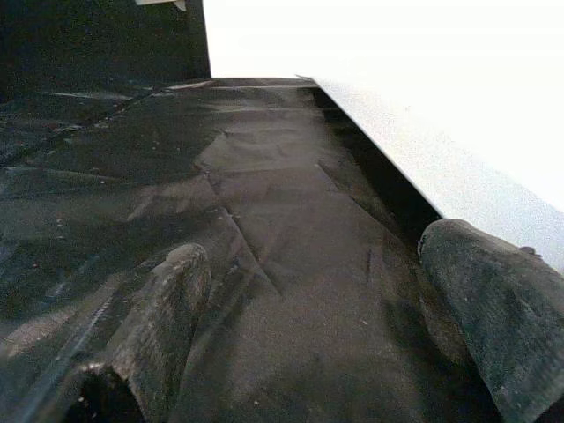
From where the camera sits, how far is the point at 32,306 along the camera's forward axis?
160 millimetres

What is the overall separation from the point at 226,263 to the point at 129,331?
12.2cm

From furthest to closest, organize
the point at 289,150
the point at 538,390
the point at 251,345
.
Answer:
the point at 289,150
the point at 251,345
the point at 538,390

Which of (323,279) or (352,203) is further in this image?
(352,203)

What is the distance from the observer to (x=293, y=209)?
0.239 m

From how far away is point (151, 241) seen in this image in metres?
0.205

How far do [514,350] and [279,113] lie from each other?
0.436 metres

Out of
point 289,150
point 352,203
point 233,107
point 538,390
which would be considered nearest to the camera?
point 538,390

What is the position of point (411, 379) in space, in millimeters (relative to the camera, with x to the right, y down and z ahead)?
(44, 58, 123)

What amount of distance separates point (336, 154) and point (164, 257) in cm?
27.1

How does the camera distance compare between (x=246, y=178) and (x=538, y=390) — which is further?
(x=246, y=178)

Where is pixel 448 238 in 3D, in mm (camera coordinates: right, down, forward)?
(42, 7, 93)

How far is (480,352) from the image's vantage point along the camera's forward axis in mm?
76

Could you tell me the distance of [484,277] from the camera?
7.6 centimetres

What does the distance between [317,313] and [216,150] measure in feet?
0.750

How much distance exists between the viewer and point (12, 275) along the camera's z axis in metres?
0.176

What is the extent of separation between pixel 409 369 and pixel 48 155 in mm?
341

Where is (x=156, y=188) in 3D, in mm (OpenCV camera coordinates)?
(-95, -17, 266)

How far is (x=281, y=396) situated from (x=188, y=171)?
21.6cm

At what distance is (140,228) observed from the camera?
0.218 metres

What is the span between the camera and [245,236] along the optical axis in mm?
209

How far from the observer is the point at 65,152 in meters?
0.329

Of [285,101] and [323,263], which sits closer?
[323,263]
